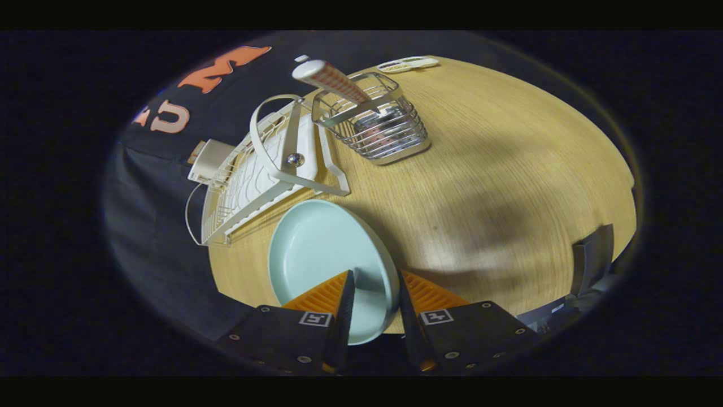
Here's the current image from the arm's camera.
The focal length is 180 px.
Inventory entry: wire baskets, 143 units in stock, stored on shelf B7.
If I'm looking through this camera, how far away is point (385, 169)? No need to be exact.
8 inches
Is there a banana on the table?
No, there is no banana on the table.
Which is closer: the dish rack at (265, 164), point (383, 204)?
The dish rack at (265, 164)
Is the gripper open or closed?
The gripper is open.
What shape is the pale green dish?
Round
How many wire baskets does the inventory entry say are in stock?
143 units
